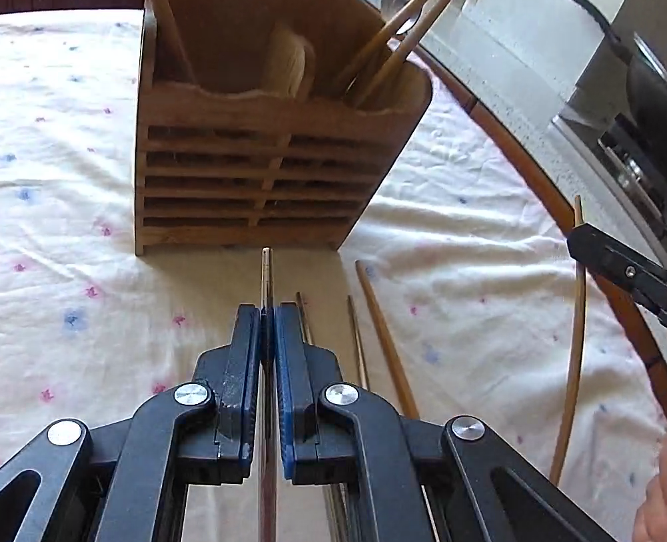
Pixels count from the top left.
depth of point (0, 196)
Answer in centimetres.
19.7
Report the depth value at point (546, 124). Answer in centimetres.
52.3
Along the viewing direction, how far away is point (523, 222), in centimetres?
42.0
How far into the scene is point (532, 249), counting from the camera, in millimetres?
394
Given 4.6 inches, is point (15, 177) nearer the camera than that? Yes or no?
No.
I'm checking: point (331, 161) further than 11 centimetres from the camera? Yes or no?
Yes.
